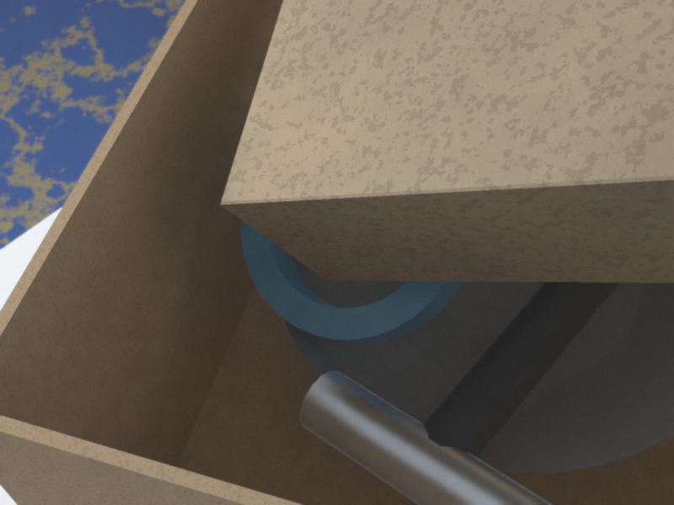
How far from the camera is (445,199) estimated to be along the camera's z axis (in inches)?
11.48

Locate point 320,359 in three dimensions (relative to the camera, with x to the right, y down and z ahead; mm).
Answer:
(-7, 48, 432)

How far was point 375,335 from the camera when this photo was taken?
0.405m

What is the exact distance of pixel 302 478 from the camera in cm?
49.9

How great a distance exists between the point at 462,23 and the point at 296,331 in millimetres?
179

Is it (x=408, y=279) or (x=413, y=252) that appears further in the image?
(x=408, y=279)

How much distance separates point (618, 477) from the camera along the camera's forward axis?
0.494 metres

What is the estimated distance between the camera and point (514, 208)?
11.27 inches

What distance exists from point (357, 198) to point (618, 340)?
0.201 m

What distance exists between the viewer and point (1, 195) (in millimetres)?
1749

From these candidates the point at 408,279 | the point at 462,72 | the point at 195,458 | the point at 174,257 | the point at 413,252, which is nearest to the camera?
the point at 462,72

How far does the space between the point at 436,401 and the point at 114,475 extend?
0.183 m

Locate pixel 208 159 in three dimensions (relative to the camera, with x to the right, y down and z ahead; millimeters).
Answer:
(-59, -43, 445)

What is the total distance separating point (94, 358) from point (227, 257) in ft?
0.469

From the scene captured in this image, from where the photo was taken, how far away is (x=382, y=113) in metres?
0.315

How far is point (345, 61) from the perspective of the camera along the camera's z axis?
1.099 feet

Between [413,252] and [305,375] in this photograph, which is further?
[305,375]

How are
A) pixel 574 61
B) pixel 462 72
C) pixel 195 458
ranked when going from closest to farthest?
pixel 574 61
pixel 462 72
pixel 195 458

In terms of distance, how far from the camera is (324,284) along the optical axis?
464 millimetres

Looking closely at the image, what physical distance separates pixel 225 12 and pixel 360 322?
148 millimetres

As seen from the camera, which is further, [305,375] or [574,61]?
[305,375]

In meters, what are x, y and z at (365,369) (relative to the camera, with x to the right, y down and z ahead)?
(0.013, 0.053, 0.436)

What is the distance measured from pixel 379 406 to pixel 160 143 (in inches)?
5.40
